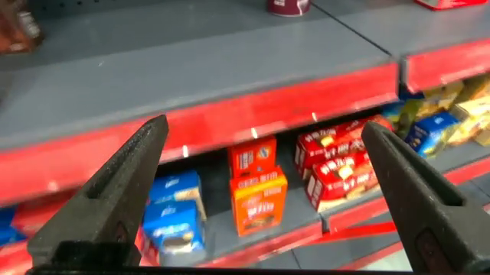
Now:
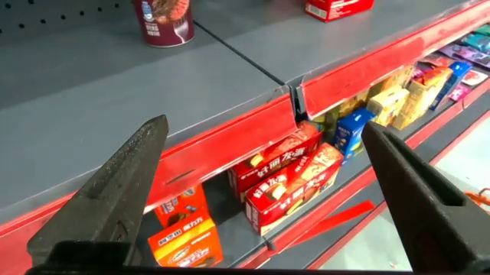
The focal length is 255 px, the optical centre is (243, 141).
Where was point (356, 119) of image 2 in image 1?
[436, 121]
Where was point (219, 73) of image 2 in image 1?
[333, 41]
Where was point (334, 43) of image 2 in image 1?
[444, 28]
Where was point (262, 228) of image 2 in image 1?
[321, 203]
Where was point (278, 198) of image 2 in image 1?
[344, 178]
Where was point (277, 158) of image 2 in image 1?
[346, 143]
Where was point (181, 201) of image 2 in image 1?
[256, 160]
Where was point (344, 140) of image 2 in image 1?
[418, 141]
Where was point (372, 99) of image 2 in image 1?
[458, 105]
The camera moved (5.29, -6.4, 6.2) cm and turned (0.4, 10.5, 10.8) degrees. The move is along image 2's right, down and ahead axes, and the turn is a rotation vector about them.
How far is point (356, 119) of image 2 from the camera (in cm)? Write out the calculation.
In image 1: (436, 121)
Lens distortion: small
With the camera's turn undone = (436, 121) rotated by (-0.4, -10.5, -10.8) degrees = (365, 97)
Disparity in y = 97 - 119 = -22 px
Pixels from centre = 97 - 141 = -44 px
Depth = (focal length * move down - pixels from centre * move ahead) / disparity = (255 * (-6.4) - (-44) * 6.2) / (-22) = (-1632 - (-272.8)) / (-22) = -1359.2 / (-22) = 61.8 cm
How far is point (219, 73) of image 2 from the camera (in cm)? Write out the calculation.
In image 1: (333, 41)
Lens distortion: small
With the camera's turn undone = (333, 41) rotated by (-0.4, -10.5, -10.8) degrees = (264, 37)
Disparity in x = 264 - 219 = 45 px
Pixels from centre = 264 - 243 = 21 px
Depth = (focal length * move right - pixels from centre * move ahead) / disparity = (255 * 5.29 - 21 * 6.2) / 45 = (1348.95 - 130.2) / 45 = 1218.75 / 45 = 27.1 cm
